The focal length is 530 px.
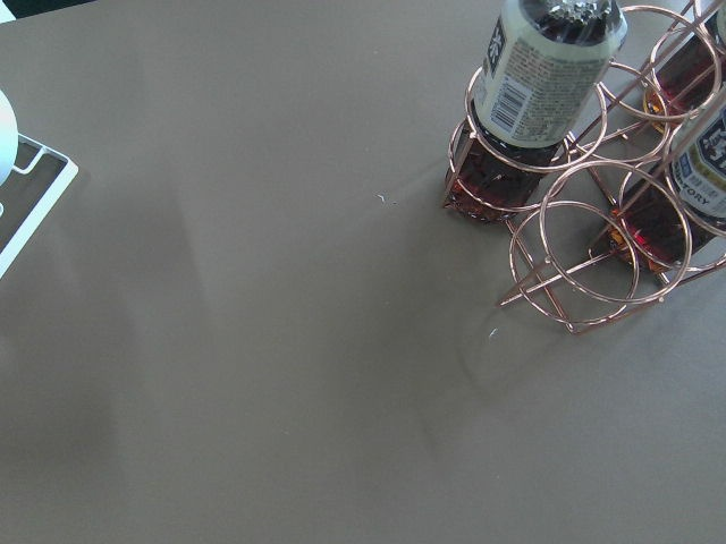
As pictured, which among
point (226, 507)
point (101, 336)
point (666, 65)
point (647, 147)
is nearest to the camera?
point (226, 507)

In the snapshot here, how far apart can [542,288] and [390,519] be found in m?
0.201

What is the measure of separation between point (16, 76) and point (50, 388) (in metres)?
0.271

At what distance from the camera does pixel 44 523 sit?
1.131 ft

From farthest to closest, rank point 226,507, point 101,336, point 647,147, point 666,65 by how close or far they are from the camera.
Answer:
point 647,147, point 666,65, point 101,336, point 226,507

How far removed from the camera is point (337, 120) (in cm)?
44.3

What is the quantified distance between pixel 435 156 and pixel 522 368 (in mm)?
183

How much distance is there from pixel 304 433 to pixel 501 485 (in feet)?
0.459

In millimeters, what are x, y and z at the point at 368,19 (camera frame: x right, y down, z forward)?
(4, -230, 475)

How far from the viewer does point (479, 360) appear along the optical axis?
38.6 centimetres

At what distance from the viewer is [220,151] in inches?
16.98

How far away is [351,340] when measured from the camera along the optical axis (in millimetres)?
387

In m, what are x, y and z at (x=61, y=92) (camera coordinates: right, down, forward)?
(-0.255, -0.154, 0.444)

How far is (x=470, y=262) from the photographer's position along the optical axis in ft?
1.341

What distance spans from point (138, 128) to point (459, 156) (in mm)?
269

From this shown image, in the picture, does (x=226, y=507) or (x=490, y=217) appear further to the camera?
(x=490, y=217)

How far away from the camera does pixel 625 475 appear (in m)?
0.365

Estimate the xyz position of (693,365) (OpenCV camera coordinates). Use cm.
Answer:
(24.4, 6.7, 39.0)

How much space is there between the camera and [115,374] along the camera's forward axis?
0.375 metres

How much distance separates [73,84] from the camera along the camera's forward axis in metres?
0.446

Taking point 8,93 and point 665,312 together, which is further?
point 8,93

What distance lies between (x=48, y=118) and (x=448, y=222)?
0.341 metres

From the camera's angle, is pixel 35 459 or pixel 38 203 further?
pixel 38 203
